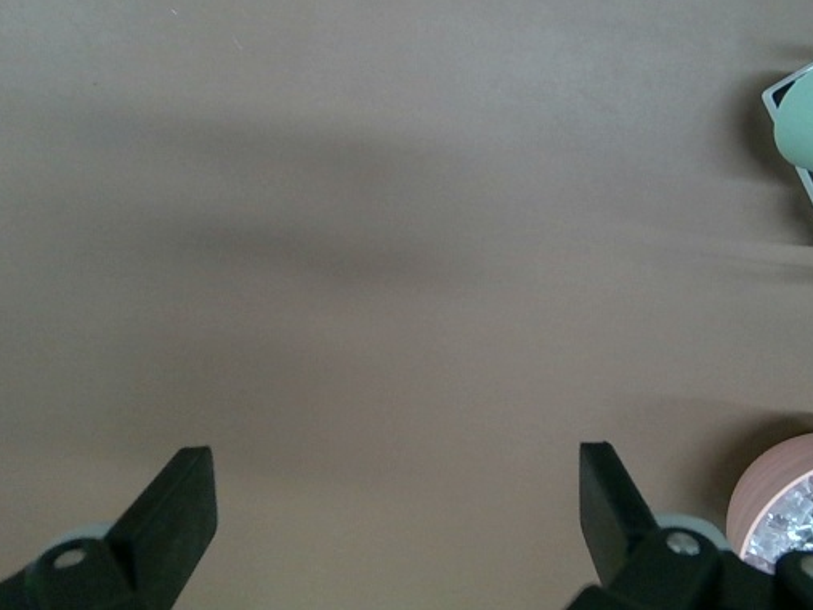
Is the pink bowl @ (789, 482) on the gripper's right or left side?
Right.
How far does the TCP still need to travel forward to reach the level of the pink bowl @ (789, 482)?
About 29.3 centimeters.
